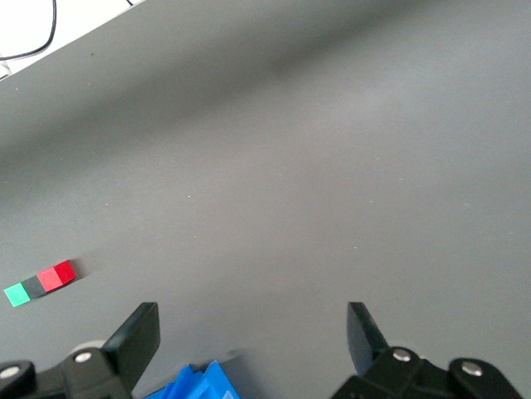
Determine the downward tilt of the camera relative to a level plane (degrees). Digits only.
81
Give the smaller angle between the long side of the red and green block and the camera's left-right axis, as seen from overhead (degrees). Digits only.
26
